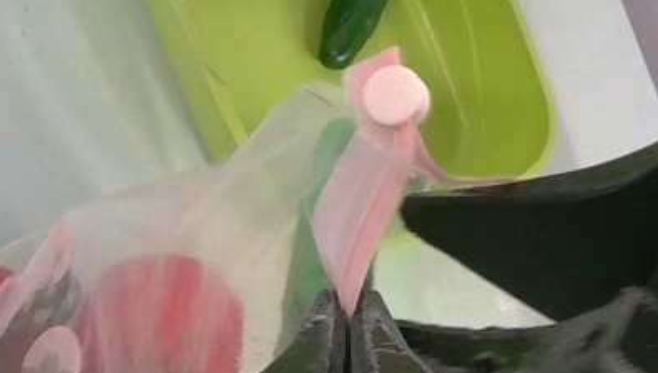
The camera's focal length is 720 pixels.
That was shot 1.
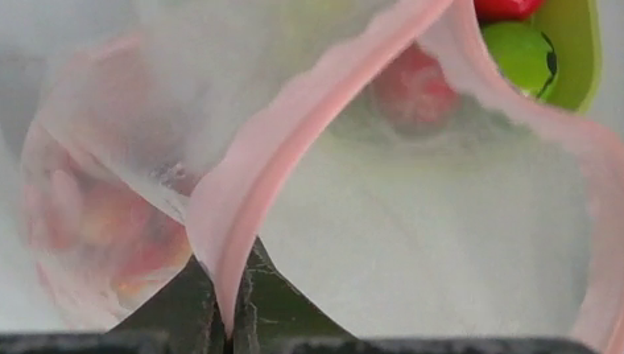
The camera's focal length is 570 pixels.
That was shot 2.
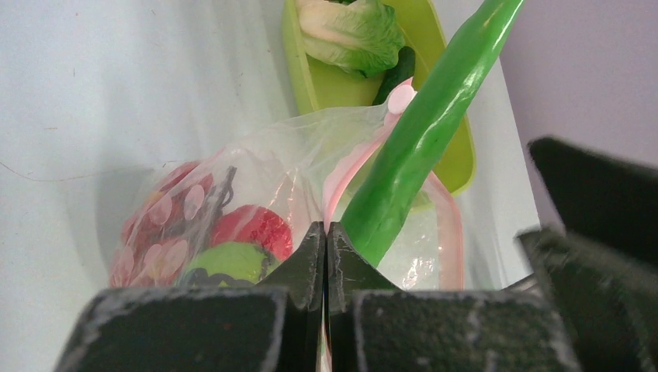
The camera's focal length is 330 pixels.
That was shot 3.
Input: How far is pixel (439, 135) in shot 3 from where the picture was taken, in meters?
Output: Pixel (439, 135) in shot 3 sits about 0.141m away.
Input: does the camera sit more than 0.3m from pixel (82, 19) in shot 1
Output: Yes
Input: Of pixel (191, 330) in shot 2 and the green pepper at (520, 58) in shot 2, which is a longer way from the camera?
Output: The green pepper at (520, 58) in shot 2 lies farther out.
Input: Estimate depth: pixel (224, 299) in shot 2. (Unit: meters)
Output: Roughly 0.095m.
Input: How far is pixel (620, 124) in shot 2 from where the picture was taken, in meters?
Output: Roughly 0.620m.
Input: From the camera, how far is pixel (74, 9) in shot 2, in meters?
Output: Looks like 0.380m.
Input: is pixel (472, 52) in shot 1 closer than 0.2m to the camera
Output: No
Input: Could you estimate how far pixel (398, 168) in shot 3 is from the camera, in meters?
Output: Pixel (398, 168) in shot 3 sits about 0.147m away.
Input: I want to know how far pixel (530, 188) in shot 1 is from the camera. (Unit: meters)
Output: That's 0.227m.
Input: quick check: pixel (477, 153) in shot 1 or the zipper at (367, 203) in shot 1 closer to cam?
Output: The zipper at (367, 203) in shot 1, by the look of it.
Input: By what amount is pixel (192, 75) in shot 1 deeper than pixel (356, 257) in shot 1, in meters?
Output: 0.278m.
